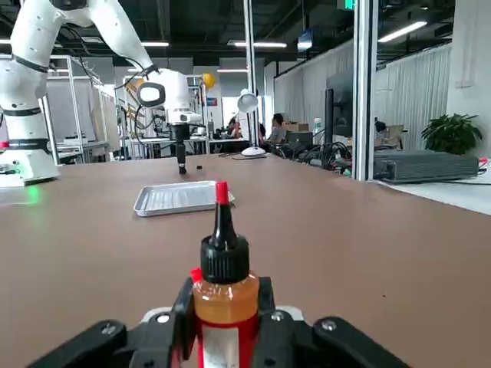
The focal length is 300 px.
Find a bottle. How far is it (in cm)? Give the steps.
Pixel: (225, 291)
Edge pixels: (193, 274), (254, 274)
Apparent size = 254 − 193 = 61 px
True size ≈ 2.7 cm
Depth = focal length × true size ÷ apparent size = 300 × 2.7 ÷ 61 = 13.3 cm
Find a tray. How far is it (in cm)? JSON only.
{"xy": [181, 197], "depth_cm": 68.7}
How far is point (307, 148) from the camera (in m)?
1.562
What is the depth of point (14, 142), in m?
0.986
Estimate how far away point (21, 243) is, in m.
0.440
